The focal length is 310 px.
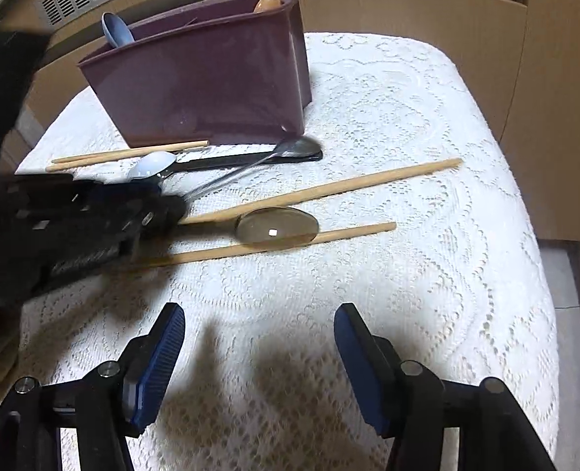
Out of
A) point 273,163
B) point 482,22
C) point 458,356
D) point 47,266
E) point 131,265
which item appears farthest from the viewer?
point 482,22

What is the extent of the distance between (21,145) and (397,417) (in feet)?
2.574

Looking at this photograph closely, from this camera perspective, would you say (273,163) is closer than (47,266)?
No

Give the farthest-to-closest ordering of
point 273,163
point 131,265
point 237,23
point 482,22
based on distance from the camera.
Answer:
point 482,22 → point 273,163 → point 131,265 → point 237,23

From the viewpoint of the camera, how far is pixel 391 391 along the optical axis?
0.072 meters

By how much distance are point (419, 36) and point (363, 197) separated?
11.38 inches

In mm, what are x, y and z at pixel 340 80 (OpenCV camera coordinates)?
(53, -152, 272)

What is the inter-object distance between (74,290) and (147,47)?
183 millimetres

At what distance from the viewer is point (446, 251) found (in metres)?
0.158

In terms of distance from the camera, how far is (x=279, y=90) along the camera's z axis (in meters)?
0.192

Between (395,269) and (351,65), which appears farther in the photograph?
(351,65)

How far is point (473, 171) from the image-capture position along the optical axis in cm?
18.6

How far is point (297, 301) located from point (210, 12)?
242 mm

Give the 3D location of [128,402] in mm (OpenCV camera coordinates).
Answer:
(-41, 44, 63)

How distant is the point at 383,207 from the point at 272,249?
0.236 feet

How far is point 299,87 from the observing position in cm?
20.7

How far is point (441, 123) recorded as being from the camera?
0.219 meters

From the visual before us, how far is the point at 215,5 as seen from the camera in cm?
20.0

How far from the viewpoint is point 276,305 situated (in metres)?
0.156

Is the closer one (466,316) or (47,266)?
(47,266)

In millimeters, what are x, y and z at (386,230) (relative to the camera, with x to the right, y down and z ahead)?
(56, -3, 172)

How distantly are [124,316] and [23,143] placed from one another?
0.640m

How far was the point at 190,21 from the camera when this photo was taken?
0.699ft
